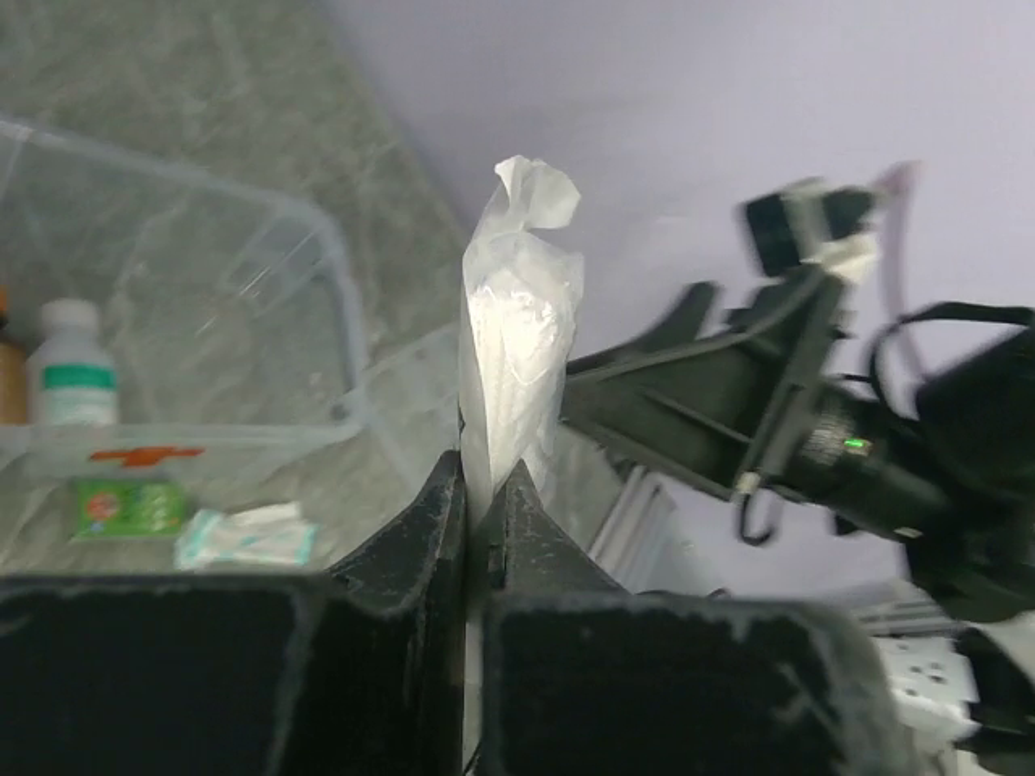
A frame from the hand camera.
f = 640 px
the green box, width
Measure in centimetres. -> 3.3 cm
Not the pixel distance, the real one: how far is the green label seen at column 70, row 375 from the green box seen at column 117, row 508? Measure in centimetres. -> 8.1 cm
